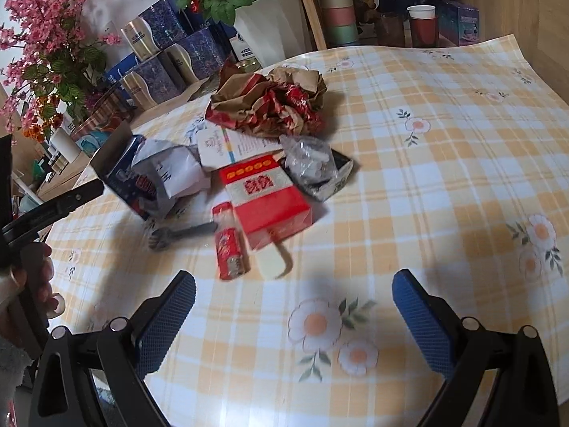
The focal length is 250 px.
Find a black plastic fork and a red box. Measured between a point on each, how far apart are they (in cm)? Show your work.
Black plastic fork: pixel (180, 234), depth ~ 24.4 cm
Red box: pixel (266, 198), depth ~ 20.4 cm
Offset across the image ~ 10.6 cm
Depth offset = 24.4 - 20.4 = 4.0 cm
Total distance = sqrt(offset across the image**2 + depth offset**2) = sqrt(10.6**2 + 4.0**2) = 11.3 cm
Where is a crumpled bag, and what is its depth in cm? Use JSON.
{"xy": [270, 102], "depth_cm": 23.6}
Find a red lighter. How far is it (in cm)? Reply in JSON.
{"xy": [228, 244], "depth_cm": 21.1}
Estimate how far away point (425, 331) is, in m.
0.07
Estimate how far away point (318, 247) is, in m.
0.20
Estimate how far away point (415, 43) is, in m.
0.42
